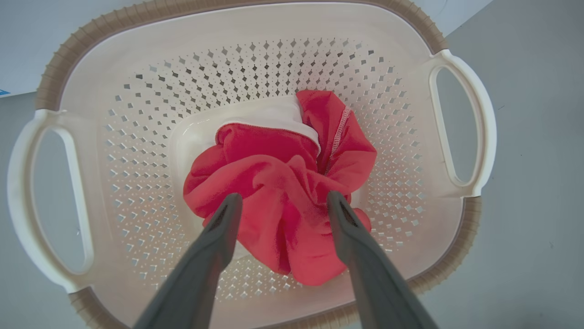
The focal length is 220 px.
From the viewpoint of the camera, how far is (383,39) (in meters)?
0.167

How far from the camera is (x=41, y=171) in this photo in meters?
0.230

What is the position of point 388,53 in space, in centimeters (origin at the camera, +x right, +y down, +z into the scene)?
(7.5, -9.6, 17.1)

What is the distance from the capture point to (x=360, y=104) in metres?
0.215

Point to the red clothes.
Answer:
(273,168)

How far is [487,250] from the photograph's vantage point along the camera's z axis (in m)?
0.296

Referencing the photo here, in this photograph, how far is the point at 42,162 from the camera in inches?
9.09

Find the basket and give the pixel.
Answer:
[255,59]

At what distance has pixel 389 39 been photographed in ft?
0.538

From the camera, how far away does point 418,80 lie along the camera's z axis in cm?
16.1

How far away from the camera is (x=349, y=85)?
0.697 ft
